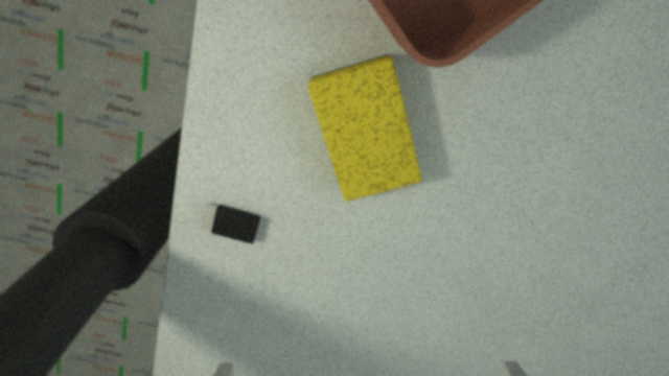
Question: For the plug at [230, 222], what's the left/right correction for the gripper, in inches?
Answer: left: 4.2 in

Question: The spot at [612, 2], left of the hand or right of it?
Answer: right

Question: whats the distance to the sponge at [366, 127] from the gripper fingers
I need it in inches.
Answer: 10.1 in

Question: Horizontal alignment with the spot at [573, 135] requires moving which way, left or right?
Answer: right

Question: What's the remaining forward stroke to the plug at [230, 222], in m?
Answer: 0.282 m

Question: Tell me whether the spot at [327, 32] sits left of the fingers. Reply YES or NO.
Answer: YES

